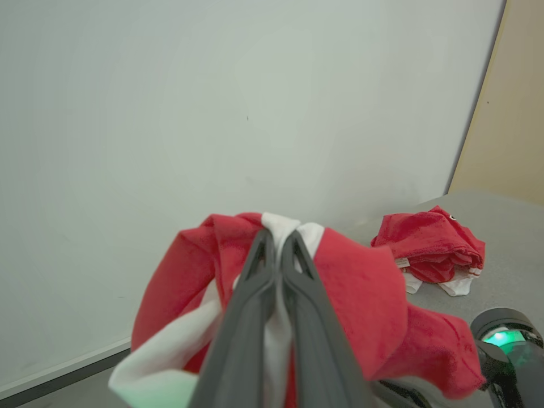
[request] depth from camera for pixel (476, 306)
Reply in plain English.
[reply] The camera is 17.7 in from pixel (476, 306).
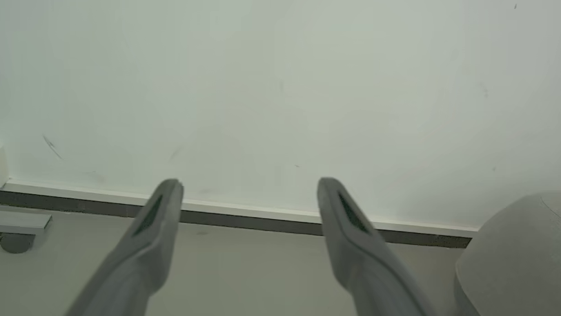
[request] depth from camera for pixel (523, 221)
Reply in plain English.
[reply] The camera is 23.6 in from pixel (523, 221).
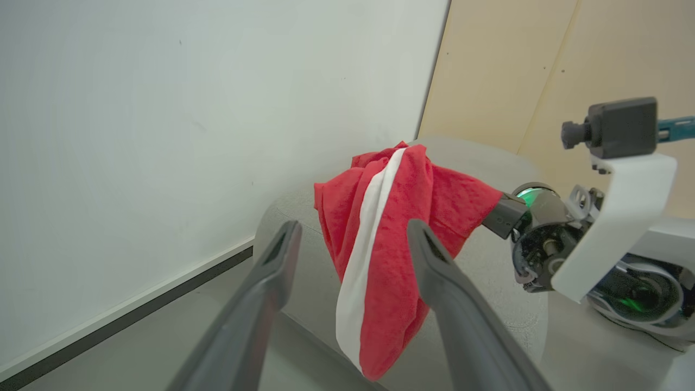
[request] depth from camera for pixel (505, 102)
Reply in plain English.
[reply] The camera is 44.6 in from pixel (505, 102).
